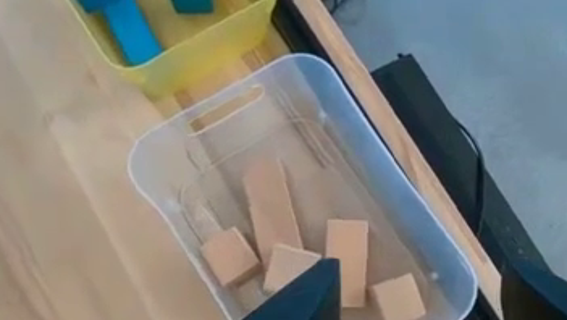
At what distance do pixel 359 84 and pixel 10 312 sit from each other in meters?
0.295

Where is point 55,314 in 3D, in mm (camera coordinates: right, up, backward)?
(-151, -105, -379)

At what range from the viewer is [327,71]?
0.387m

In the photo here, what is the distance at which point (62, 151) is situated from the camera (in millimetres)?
414

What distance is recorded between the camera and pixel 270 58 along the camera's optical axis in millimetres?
436

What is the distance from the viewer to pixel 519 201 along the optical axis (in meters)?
1.241

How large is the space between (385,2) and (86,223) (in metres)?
1.216

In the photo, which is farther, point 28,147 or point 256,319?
point 28,147

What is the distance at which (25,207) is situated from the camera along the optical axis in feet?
1.317

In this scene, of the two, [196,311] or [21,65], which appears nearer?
[196,311]

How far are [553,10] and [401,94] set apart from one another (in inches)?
35.86

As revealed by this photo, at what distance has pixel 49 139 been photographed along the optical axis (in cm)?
41.6

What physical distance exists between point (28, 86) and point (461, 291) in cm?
35.1

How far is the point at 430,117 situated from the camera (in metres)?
0.788

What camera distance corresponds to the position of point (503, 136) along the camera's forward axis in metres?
1.297

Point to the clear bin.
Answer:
(338, 180)

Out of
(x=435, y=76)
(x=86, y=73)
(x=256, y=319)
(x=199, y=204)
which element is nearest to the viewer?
(x=256, y=319)

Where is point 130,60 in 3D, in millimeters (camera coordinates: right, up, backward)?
(-110, 73, -417)
